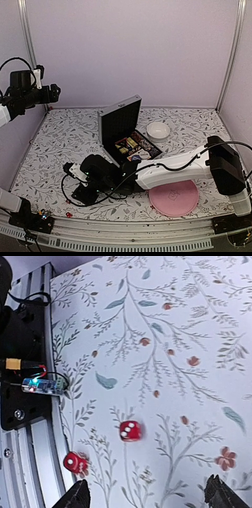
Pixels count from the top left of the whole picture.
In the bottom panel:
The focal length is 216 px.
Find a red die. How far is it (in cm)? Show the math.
Pixel: (130, 431)
Edges: (130, 420), (130, 441)
Span in pixels = 441 - 420 = 21 px
Actual span ≈ 1.7 cm
Distance from the camera = focal length * actual span / span in pixels = 216 * 1.7 / 21 = 17.5 cm
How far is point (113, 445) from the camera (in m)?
0.187
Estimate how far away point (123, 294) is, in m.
0.269
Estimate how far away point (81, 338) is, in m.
0.248
